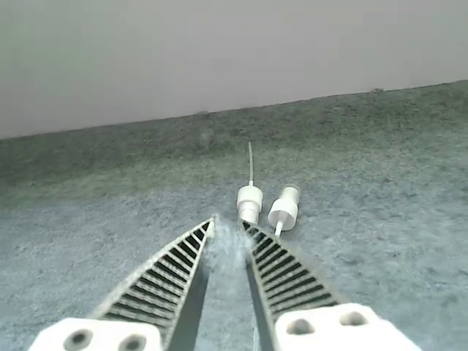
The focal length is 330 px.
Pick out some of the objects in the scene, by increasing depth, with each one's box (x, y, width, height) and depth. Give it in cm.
white spray pump nozzle: [268, 185, 33, 51], 27.0 cm
white spray pump nozzle: [237, 142, 26, 82], 28.7 cm

